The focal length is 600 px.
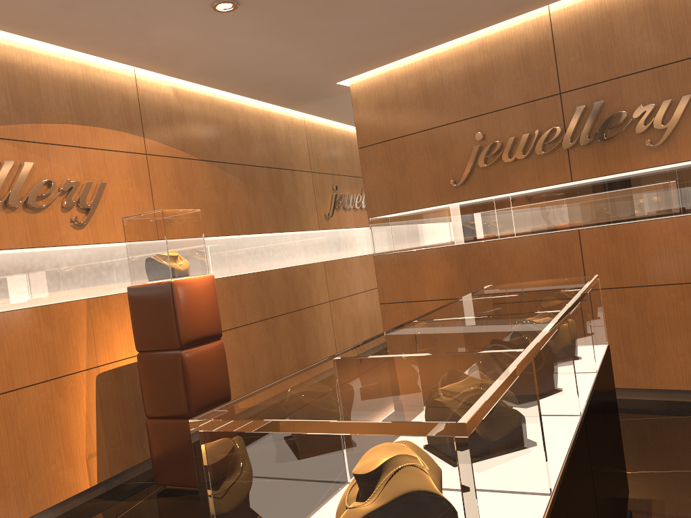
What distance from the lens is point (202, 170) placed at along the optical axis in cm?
576

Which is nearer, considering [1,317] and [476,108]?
[1,317]

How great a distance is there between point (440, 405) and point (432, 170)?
16.1 ft

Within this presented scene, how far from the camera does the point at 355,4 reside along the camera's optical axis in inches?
172

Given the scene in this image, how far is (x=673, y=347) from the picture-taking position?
184 inches

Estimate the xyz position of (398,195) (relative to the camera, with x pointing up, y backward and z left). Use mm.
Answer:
(643, -6095, -539)

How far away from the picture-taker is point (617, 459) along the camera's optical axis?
285cm

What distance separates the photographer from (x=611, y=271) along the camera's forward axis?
4.90 meters

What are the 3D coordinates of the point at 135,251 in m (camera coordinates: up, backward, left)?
(0.05, -4.32, 1.52)

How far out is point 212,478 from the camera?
1236 mm

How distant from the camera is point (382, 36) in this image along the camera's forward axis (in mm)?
5118

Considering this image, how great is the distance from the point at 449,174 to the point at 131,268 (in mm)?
3021

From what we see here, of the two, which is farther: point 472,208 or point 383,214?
point 383,214

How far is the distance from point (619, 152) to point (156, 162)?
3.87m

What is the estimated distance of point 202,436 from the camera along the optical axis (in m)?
1.24

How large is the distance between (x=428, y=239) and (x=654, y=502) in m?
3.25

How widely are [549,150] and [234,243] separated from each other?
3.12 meters

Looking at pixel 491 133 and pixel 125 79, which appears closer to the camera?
pixel 125 79

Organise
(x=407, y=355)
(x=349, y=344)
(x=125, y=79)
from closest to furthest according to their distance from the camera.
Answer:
1. (x=407, y=355)
2. (x=125, y=79)
3. (x=349, y=344)

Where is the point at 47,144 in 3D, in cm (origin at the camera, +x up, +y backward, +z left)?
(82, -432, 215)

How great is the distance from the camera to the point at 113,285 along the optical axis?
469 cm

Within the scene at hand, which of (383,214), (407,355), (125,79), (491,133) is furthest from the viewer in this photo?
(383,214)

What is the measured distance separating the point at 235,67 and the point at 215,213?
1399mm
